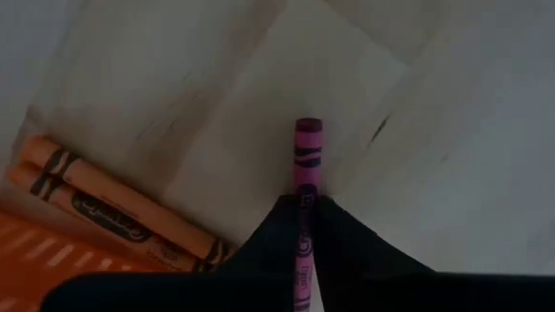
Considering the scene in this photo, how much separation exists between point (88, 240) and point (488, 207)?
144mm

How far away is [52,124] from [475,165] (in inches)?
5.45

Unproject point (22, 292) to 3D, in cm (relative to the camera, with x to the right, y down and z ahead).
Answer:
(-7.5, 4.0, 8.8)

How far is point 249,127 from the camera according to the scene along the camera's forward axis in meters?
0.098

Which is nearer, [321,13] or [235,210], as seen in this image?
[321,13]

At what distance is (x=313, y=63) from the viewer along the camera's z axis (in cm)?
9.1

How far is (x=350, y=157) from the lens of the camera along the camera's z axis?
10.1cm

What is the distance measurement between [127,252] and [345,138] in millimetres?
88

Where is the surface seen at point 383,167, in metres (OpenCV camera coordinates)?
(0.035, 0.004, 0.103)

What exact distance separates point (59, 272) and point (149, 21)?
8.5 cm

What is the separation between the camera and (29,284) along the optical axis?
0.298 ft

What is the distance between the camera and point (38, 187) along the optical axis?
0.100m

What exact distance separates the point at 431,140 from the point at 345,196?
33 millimetres

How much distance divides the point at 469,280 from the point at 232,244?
9.0 centimetres

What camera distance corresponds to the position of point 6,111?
96 mm

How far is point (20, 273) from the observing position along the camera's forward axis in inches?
3.66

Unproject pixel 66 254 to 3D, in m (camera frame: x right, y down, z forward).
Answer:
(-0.074, 0.034, 0.106)

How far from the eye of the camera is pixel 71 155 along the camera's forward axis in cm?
9.9

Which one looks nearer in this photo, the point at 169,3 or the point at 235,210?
the point at 169,3

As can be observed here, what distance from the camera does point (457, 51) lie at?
89mm
